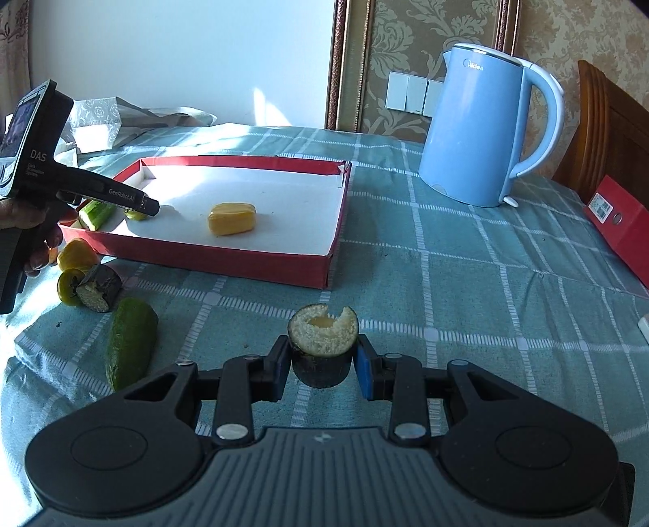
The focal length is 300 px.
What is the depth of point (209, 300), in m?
0.236
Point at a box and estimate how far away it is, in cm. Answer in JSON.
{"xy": [296, 196], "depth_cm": 35.6}
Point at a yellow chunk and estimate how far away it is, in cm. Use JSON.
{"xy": [228, 218], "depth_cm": 28.4}
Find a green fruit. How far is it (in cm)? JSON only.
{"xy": [134, 332], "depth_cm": 17.3}
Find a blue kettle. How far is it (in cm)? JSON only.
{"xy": [471, 161], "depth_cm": 36.9}
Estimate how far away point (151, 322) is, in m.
0.187
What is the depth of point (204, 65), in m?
0.642
